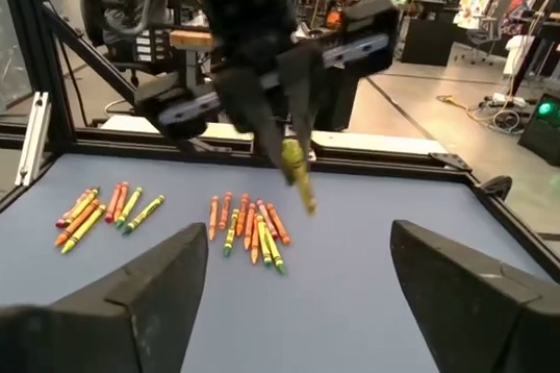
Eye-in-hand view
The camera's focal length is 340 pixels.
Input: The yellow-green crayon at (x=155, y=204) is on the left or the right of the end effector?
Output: Looks like left.
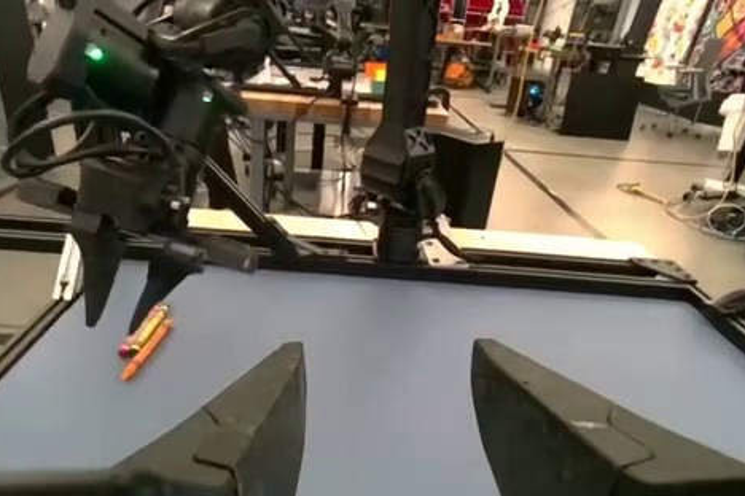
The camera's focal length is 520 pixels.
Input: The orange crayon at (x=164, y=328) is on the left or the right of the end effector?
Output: Looks like left.
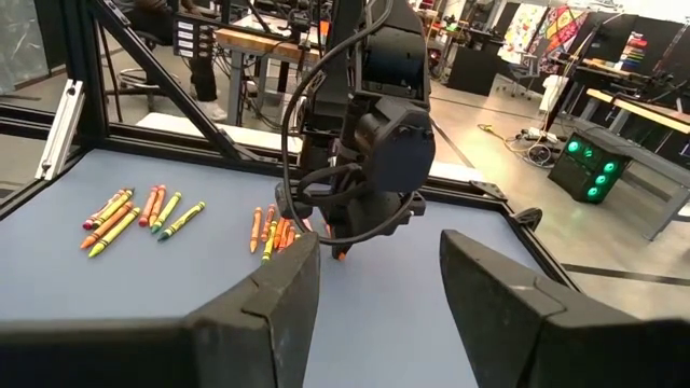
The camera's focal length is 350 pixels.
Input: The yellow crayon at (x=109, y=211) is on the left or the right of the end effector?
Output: Looks like left.
